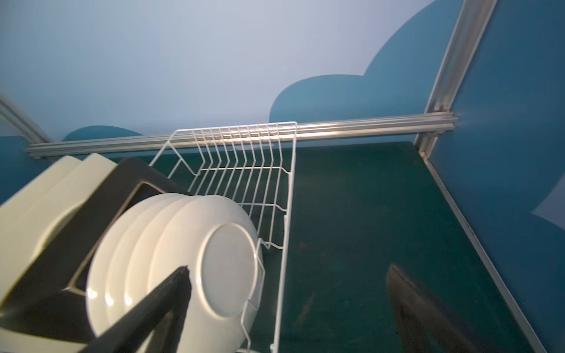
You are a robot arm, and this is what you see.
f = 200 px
Q1. Next, the distance between point [244, 135] and point [370, 288]. Answer in m. Answer in a sentence.
A1. Between point [244, 135] and point [370, 288], the distance is 0.412 m.

Q2. Estimate how far from the lens point [465, 55] is. Answer in m. Answer in a sentence.
A2. The camera sees point [465, 55] at a depth of 0.395 m.

Q3. Which is further off, point [370, 288] or point [61, 106]? Answer in a sentence.
A3. Of point [370, 288] and point [61, 106], the one with the larger depth is point [61, 106].

Q4. Is it the case that point [244, 135] is closer to the camera than point [243, 311]?
A4. no

